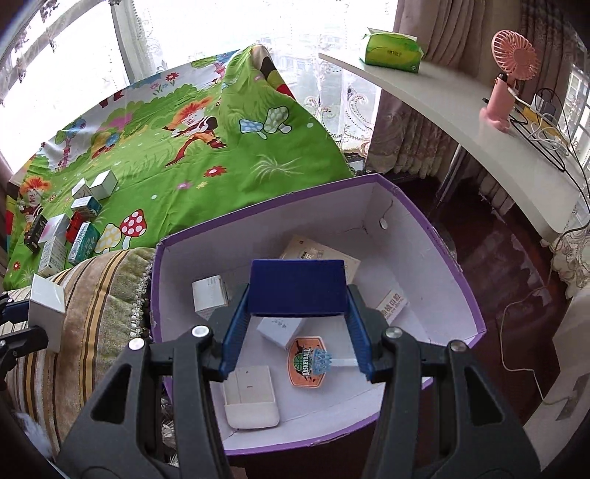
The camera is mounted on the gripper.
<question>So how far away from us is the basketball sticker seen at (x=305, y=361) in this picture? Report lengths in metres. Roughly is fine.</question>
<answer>Roughly 0.24 metres.</answer>
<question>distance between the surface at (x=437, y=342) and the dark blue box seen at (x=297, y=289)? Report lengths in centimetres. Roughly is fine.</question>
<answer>Roughly 26 centimetres.</answer>
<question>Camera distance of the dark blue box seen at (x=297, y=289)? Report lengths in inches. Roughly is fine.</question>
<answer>Roughly 4 inches.</answer>
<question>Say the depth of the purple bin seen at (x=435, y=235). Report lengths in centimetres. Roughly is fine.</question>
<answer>Roughly 22 centimetres.</answer>
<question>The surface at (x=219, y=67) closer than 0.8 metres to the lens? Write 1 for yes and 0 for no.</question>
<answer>1</answer>
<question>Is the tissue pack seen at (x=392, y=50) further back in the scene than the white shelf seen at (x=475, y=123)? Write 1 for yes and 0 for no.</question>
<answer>1</answer>
